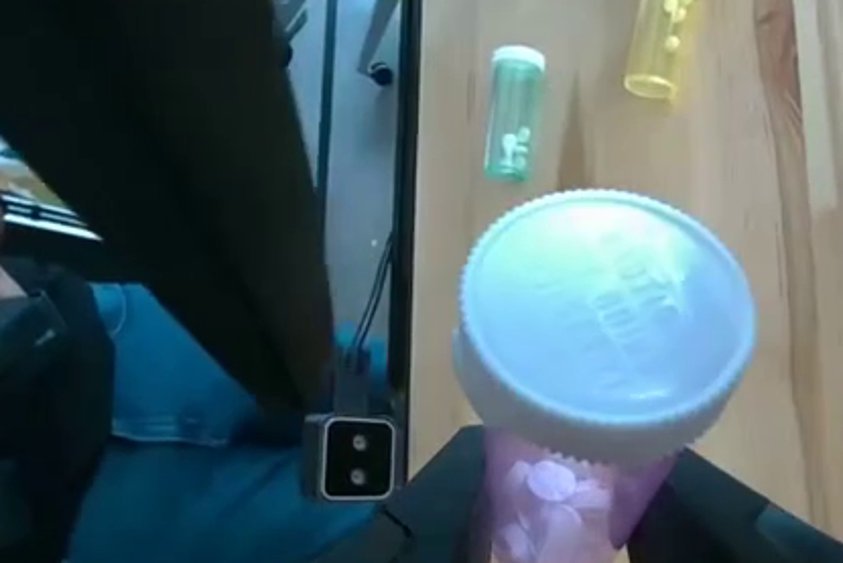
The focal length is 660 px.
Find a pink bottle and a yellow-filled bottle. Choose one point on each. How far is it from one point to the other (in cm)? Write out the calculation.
Pink bottle: pixel (602, 344), depth ≈ 5.9 cm
Yellow-filled bottle: pixel (653, 29), depth ≈ 28.2 cm
Gap in the image plane ≈ 14.6 cm
Depth gap = 28.2 − 5.9 = 22.3 cm
Total distance = √(gap in the image plane² + depth gap²) = √(14.6² + 22.3²) = 26.7 cm
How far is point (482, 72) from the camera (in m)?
0.370
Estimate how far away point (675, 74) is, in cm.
27.9
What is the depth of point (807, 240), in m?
0.235
